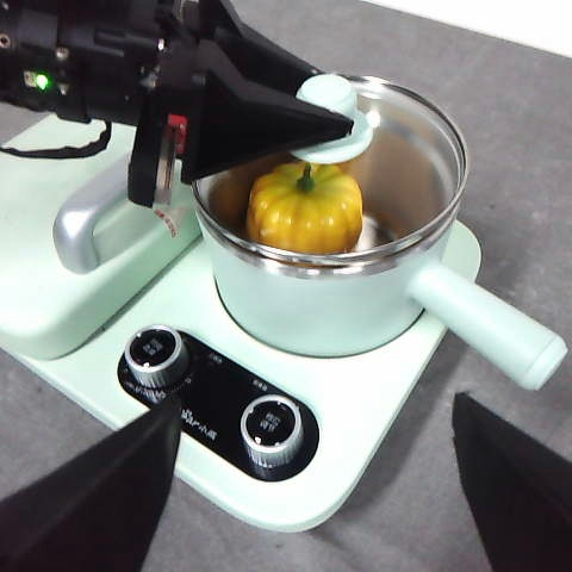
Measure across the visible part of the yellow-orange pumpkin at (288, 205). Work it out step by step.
Real span ≈ 7.7 cm
Edge pixels: (247, 201), (362, 213)
Span in pixels = √((362 − 247)² + (213 − 201)²) = 116 px
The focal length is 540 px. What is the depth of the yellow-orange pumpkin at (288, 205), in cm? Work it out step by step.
Depth = focal length × real span ÷ span in pixels = 540 × 7.7 ÷ 116 = 35.8 cm
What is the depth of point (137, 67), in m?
0.243
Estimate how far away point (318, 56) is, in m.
0.651
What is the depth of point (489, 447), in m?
0.097
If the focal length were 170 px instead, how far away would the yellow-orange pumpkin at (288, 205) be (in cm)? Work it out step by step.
Depth = focal length × real span ÷ span in pixels = 170 × 7.7 ÷ 116 = 11.3 cm
